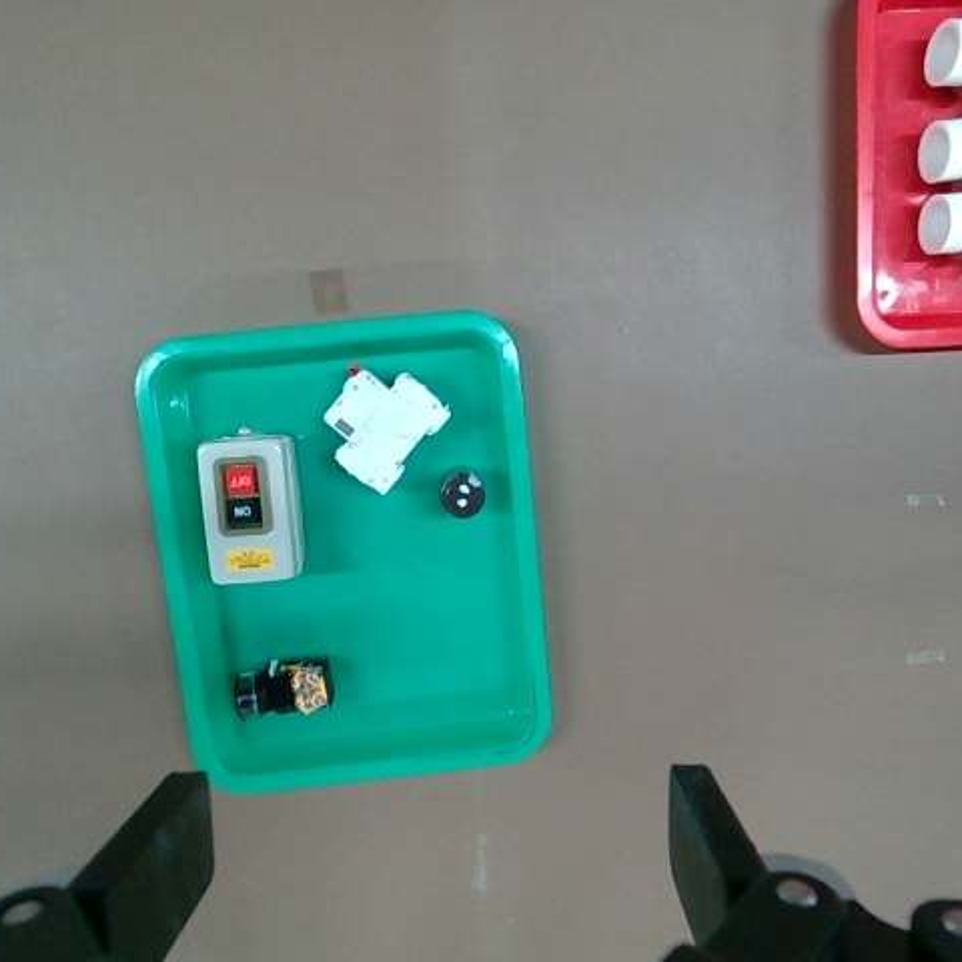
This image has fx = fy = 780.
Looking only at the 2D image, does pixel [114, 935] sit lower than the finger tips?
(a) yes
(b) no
a
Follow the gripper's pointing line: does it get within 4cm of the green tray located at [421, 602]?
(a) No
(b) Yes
a
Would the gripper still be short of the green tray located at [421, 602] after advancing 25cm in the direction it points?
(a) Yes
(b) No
a
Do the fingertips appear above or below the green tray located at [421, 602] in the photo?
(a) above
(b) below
b
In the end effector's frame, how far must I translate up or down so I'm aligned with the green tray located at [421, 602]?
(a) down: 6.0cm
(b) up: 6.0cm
a
